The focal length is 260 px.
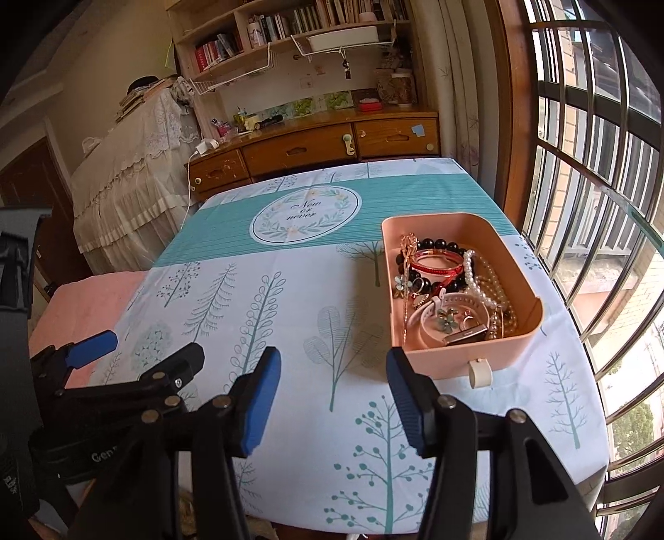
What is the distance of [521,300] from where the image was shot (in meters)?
0.186

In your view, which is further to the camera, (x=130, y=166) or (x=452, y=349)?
(x=130, y=166)

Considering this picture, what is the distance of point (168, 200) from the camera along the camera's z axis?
1061 millimetres

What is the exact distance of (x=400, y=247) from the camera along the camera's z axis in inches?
12.10

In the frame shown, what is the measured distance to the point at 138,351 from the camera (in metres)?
0.275

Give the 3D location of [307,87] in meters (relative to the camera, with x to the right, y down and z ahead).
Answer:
(-0.146, -1.151, 1.133)

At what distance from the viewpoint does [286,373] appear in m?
0.221

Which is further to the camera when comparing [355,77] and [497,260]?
[355,77]

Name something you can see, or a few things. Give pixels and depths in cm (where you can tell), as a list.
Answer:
- small white tag (480, 372): 15.1 cm
- gold hairpin (406, 287): 24.1 cm
- pearl strand (484, 283)
- pink tray (525, 332)
- black bead bracelet (436, 245)
- window bars (602, 166)

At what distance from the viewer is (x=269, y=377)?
0.099 m

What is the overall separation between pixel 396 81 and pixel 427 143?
0.355 m

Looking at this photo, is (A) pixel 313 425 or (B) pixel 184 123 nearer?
(A) pixel 313 425

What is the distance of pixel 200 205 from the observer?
1185 millimetres

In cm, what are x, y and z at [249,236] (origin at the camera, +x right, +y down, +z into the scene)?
(-14.4, -8.5, 41.6)

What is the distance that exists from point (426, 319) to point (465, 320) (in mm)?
39

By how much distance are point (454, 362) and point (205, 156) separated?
4.121ft

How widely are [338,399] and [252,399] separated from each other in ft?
0.424

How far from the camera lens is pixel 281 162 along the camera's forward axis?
0.989 m
